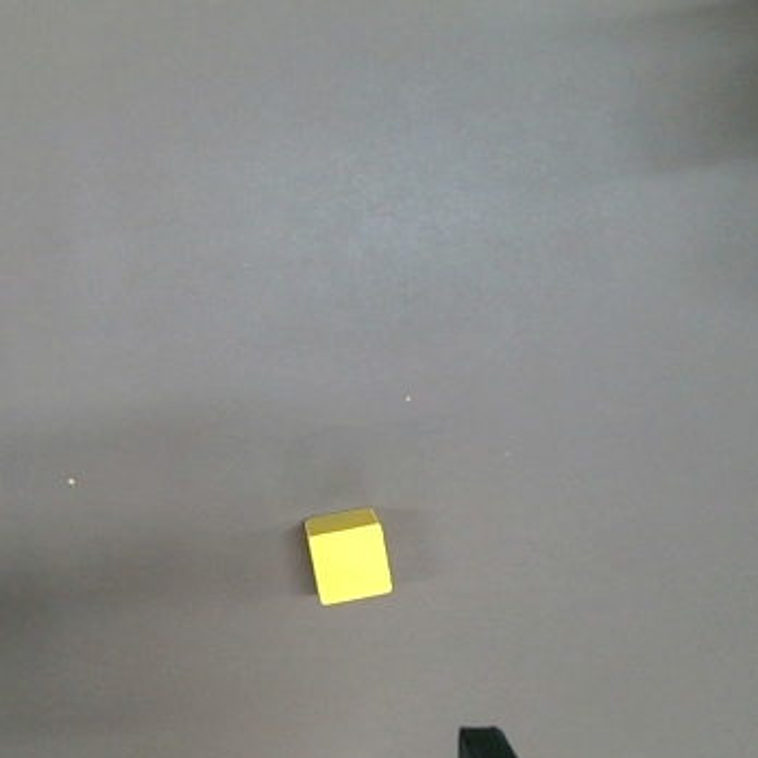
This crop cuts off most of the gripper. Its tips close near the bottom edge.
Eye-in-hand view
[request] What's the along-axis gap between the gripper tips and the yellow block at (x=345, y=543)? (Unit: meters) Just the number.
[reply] 0.396
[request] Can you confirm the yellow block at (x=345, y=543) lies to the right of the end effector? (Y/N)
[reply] Y
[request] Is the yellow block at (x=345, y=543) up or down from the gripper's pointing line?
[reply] down
